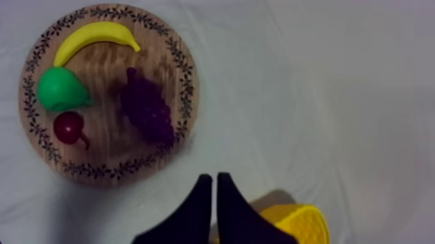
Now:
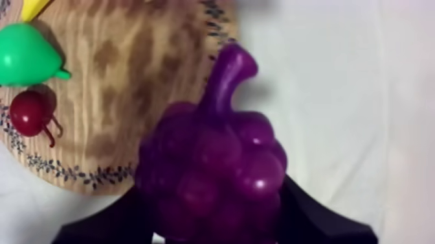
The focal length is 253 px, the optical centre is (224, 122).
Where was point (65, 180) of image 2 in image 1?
[95, 178]
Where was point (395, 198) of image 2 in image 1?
[339, 157]
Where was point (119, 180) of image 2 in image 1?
[136, 170]
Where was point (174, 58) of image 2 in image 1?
[158, 84]
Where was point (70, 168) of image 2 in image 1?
[98, 167]
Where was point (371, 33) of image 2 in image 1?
[277, 46]
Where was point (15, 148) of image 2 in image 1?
[52, 159]
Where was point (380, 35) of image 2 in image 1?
[284, 46]
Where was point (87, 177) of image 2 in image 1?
[112, 172]
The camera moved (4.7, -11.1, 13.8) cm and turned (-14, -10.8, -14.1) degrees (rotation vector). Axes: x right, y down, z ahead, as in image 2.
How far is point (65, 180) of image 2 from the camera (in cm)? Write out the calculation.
Match in image 1: (95, 178)
Lens distortion: too large to triangulate
Depth by eye ≈ 23.7 cm
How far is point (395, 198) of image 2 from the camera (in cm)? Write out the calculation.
Match in image 1: (339, 157)
Lens distortion: too large to triangulate
Depth by eye ≈ 37.8 cm
